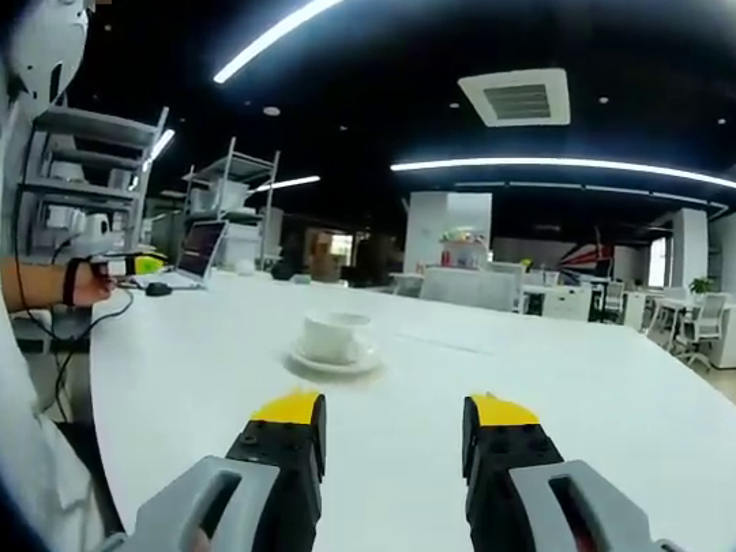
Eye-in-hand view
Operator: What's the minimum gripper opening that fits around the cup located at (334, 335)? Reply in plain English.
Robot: Around 4.0 inches, I'd say.
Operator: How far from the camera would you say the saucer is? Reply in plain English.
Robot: Roughly 16.5 inches.
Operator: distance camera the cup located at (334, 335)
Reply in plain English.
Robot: Approximately 15.0 inches.
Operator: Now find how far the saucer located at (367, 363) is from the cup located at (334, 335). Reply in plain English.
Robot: Somewhere around 3.0 inches.
